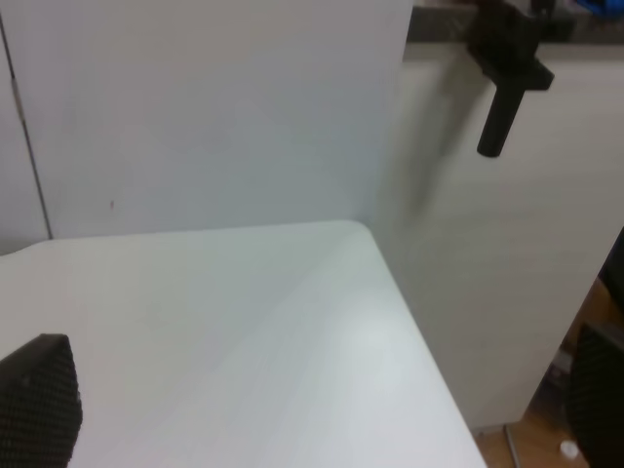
[request] distance camera point (293, 56)
Answer in centimeters.
[reply] 60.6 centimeters.
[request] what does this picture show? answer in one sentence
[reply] it's a view over a bare white table with plain light-coloured panels behind it, a black handle-like part at the top right, and dark gripper tips at the left and right edges.
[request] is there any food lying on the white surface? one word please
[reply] no
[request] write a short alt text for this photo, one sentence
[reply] an empty white tabletop beside pale panels, with a black fixture at the upper right.
[request] What's the camera-distance offset of the point at (526, 245) beyond the black bracket at (507, 68) in centimeters?
[reply] 32.1 centimeters.
